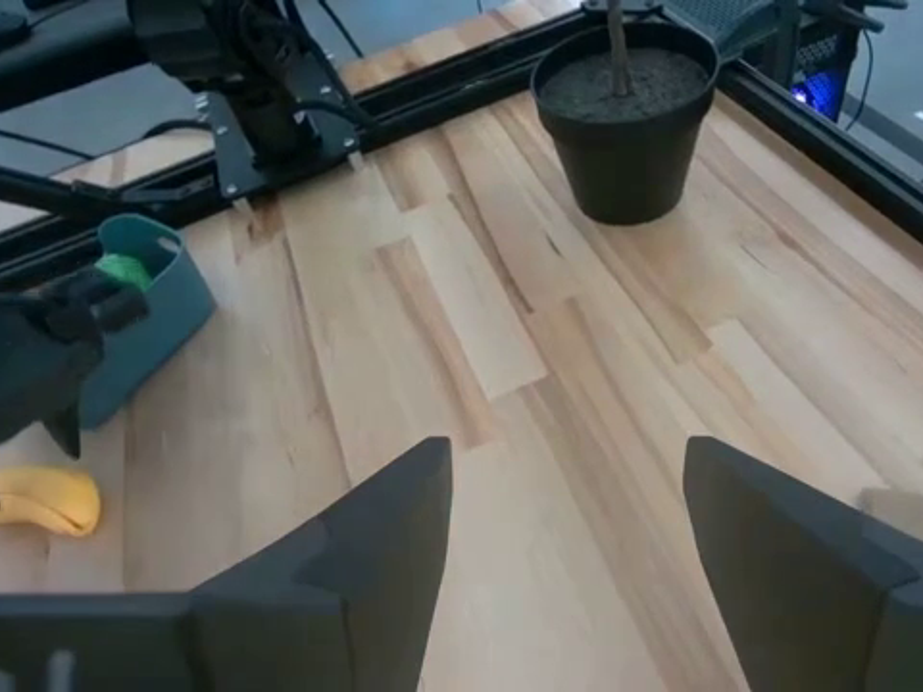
What's the remaining forward stroke to the banana? Use a full sentence.
Projected onto the approach axis, the distance from the fingertips to the banana comes to 21.5 cm.
Give the fingertip-relative position of the dark pot at (x=627, y=156), gripper frame. Use a full sentence.
Seen from the gripper's frame, the fingertips reach the dark pot at (x=627, y=156) by moving 5.7 cm to the right, 3.2 cm up and 31.2 cm forward.
State whether the banana appears left or right of the gripper. Use a full sentence.
With the gripper as reference, the banana sits to the left.
